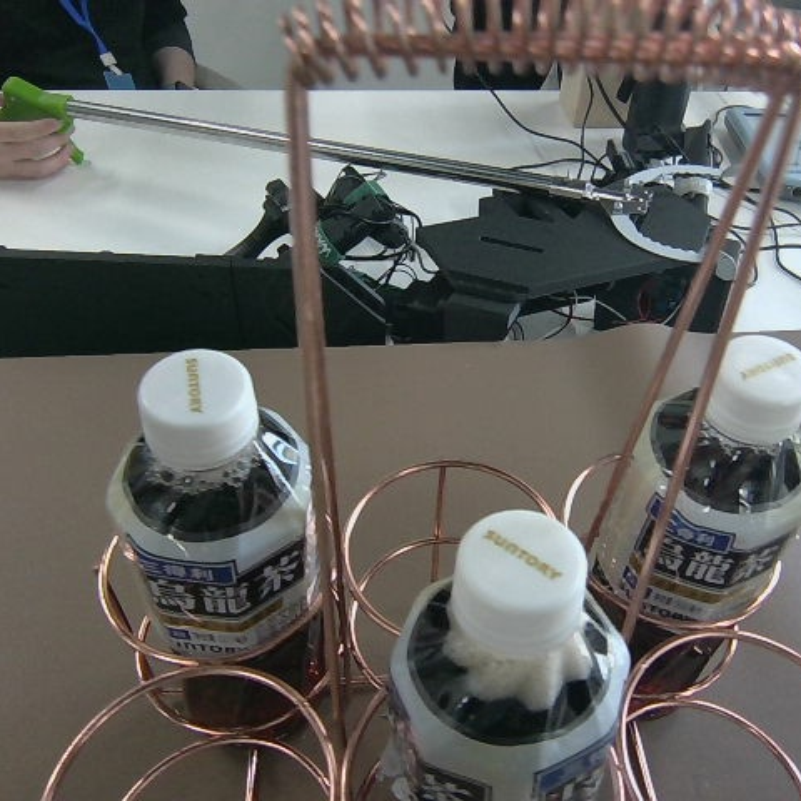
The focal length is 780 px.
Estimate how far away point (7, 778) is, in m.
0.332
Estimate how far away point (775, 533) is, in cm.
24.5
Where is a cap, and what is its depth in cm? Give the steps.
Position in the image: (197, 408)
Edge pixels: (185, 351), (210, 466)
Apparent size = √((210 − 185)² + (466 − 351)²) = 118 px
True size ≈ 3.3 cm
Distance from the camera = focal length × true size ÷ apparent size = 780 × 3.3 ÷ 118 = 21.8 cm
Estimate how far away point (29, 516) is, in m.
0.431
